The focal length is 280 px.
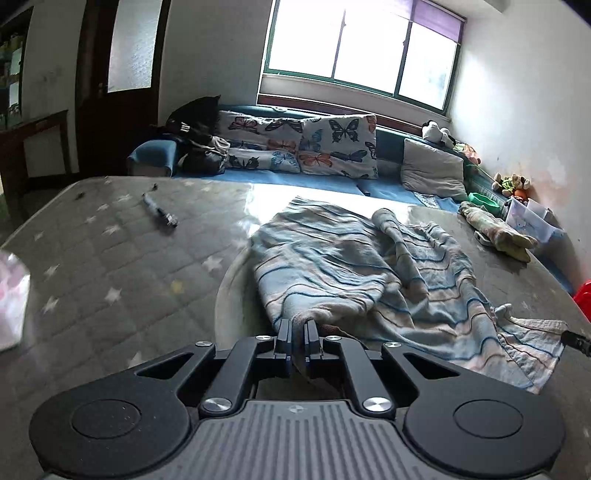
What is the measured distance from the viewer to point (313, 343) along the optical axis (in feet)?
0.364

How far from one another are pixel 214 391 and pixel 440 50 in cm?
349.6

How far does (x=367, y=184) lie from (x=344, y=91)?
4.051ft

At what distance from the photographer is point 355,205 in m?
0.547

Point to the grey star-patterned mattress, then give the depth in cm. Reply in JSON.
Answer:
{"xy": [111, 259], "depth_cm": 29.8}

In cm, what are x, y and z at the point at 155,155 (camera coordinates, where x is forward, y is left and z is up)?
(116.5, 71.1, 51.4)

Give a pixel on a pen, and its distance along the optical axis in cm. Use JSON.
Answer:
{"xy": [160, 211], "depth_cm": 39.4}

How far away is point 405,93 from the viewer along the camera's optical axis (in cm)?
240.8

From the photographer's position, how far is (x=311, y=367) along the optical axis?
0.327ft

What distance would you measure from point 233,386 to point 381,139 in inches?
83.87

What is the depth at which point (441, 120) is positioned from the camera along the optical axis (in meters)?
2.464

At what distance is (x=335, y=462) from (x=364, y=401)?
22 millimetres

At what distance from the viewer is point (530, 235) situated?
1301 millimetres

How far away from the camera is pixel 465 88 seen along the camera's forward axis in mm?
2106

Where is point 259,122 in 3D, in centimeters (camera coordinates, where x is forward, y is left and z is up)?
(166.2, 25.8, 90.9)

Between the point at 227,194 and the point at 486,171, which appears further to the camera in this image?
the point at 486,171

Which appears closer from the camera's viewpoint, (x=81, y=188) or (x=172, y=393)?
(x=172, y=393)

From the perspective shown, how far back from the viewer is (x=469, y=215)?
60.0 cm

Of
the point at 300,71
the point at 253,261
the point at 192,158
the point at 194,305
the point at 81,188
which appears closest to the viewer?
the point at 194,305
